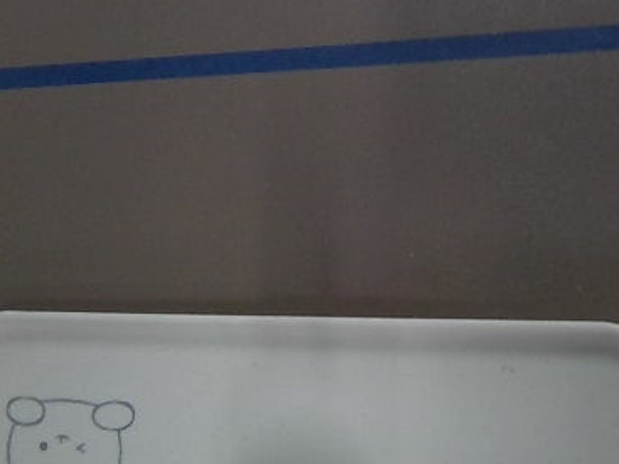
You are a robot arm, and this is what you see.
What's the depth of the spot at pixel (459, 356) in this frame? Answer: Close to 29.6 centimetres.
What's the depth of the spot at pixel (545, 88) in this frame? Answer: Close to 30.8 centimetres.
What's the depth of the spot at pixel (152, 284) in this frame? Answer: Close to 33.8 centimetres.
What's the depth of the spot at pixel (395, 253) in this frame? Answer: Close to 31.3 centimetres.
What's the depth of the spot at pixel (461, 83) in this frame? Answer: Close to 31.7 centimetres.
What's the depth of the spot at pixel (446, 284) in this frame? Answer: Close to 30.6 centimetres.
